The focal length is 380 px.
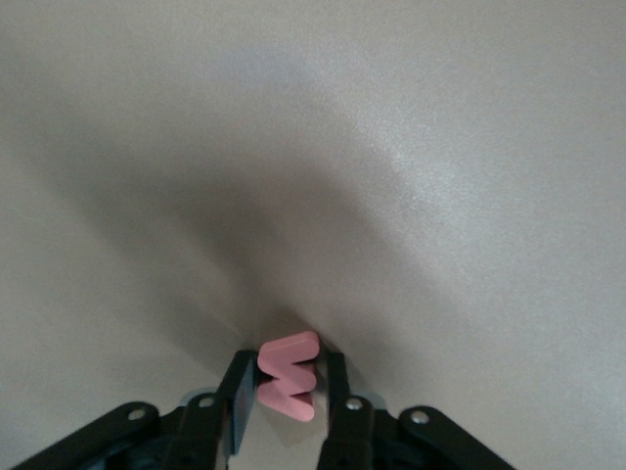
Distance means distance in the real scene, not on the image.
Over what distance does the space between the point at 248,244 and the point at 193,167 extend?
0.04 metres

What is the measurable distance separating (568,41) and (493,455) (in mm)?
138

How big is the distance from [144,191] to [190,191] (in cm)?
1.8

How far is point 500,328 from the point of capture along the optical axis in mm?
153

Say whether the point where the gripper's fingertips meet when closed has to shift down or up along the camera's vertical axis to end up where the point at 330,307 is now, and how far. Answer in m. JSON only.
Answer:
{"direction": "up", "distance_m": 0.031}

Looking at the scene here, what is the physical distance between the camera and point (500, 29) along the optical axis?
13.4 centimetres

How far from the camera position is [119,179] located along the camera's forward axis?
14.5cm

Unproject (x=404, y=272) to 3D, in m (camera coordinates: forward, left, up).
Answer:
(0.150, -0.035, -0.014)

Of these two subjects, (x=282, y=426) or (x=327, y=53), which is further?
(x=282, y=426)

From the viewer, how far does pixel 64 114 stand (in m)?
0.14

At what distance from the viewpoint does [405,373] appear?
0.16 m

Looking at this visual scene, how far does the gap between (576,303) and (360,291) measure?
87mm

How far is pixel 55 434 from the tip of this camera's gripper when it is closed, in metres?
0.11

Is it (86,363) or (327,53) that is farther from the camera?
(86,363)

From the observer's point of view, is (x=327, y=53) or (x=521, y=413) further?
(x=521, y=413)

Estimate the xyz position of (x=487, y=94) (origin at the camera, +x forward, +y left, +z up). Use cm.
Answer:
(13.7, -6.3, 5.2)

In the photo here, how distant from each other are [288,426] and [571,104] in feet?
0.56

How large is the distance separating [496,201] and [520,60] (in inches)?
2.01

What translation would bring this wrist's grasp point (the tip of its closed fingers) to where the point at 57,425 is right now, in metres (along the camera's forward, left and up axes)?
(0.001, 0.103, -0.023)

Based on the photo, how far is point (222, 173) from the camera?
0.14 meters

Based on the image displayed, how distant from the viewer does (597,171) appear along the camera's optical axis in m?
0.14

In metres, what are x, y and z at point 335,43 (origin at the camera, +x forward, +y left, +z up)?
(0.135, -0.007, 0.069)

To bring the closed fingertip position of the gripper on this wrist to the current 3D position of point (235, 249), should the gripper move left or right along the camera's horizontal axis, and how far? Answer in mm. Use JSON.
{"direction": "left", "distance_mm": 21}

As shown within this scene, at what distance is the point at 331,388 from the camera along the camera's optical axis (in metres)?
0.13

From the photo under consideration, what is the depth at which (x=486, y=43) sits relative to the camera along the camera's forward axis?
13.4 cm
